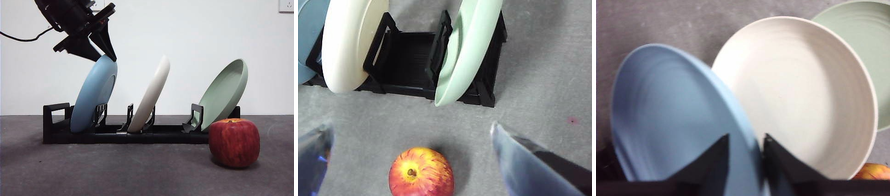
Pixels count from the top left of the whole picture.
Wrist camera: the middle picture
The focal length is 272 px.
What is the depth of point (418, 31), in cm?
49.1
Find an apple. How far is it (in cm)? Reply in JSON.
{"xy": [420, 175], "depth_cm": 29.7}
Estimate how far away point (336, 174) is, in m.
0.413
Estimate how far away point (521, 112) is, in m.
0.348
